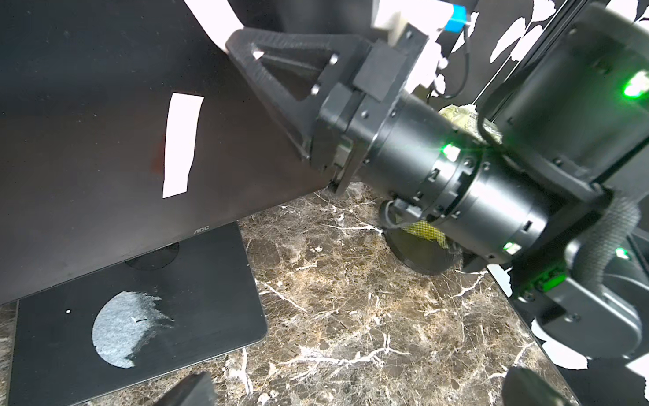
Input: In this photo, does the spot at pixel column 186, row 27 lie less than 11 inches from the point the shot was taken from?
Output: Yes
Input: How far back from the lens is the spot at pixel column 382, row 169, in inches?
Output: About 6.0 inches from the camera.
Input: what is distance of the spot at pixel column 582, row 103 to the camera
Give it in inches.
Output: 4.4 inches.
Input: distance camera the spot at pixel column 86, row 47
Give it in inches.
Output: I'd estimate 6.3 inches.
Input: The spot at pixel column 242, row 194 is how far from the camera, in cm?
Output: It's about 30.4 centimeters away.
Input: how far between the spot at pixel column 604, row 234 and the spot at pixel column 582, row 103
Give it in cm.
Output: That's roughly 5.7 centimeters.
